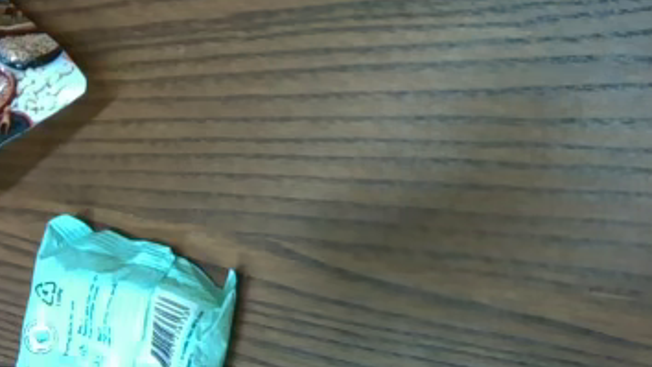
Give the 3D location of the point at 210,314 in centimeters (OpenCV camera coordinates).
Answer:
(-3.9, 4.5, 20.5)

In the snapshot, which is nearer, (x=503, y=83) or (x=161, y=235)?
(x=503, y=83)

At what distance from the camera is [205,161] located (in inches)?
8.67

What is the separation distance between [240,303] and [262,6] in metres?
0.106

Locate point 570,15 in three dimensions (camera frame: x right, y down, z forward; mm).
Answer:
(75, -52, 181)

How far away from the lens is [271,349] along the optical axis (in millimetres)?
217

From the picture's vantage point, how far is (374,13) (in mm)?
198

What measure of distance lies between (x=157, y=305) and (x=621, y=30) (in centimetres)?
17.4

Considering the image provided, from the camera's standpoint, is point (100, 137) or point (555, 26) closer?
point (555, 26)

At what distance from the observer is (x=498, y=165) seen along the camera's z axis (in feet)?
0.623

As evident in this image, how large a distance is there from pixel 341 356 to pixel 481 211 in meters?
0.071

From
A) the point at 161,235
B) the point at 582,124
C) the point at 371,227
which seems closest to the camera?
the point at 582,124

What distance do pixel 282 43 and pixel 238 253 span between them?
0.251ft

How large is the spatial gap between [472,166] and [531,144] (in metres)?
0.020

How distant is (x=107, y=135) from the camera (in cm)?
23.2

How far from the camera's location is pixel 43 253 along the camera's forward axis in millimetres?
221

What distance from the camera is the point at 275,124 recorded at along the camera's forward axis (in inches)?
8.32

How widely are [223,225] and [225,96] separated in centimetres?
4.7

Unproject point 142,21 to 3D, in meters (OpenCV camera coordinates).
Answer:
(-0.068, -0.060, 0.224)

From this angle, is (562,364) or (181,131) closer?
(562,364)

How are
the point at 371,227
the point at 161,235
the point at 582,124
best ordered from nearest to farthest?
the point at 582,124 → the point at 371,227 → the point at 161,235

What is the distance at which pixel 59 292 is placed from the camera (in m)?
0.215

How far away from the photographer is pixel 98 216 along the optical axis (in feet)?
0.772
